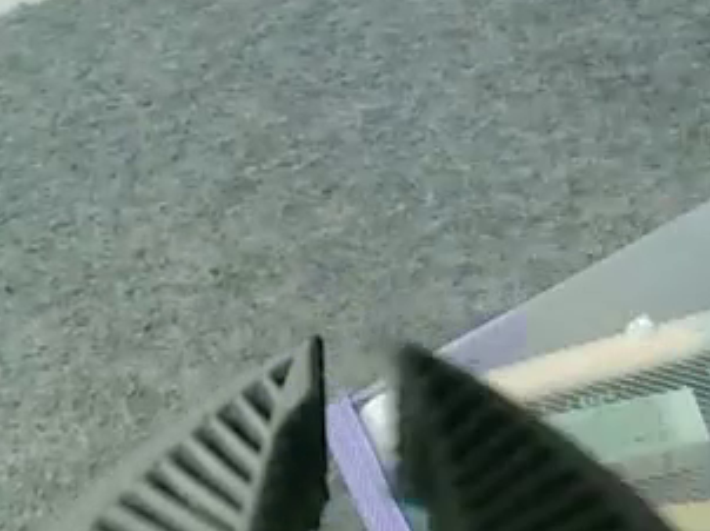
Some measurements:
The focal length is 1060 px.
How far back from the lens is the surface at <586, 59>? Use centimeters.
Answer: Measured from the camera, the surface at <586, 59> is 41.0 centimeters away.
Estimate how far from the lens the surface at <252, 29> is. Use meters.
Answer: The surface at <252, 29> sits 0.465 meters from the camera.
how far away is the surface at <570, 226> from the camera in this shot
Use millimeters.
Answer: The z-distance from the camera to the surface at <570, 226> is 355 millimeters.
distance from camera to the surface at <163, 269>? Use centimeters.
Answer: Looking through the camera, the surface at <163, 269> is about 37.6 centimeters away.
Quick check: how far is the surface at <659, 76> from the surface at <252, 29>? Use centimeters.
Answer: The segment joining the surface at <659, 76> and the surface at <252, 29> has a length of 17.8 centimeters.
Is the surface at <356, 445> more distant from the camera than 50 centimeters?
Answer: no
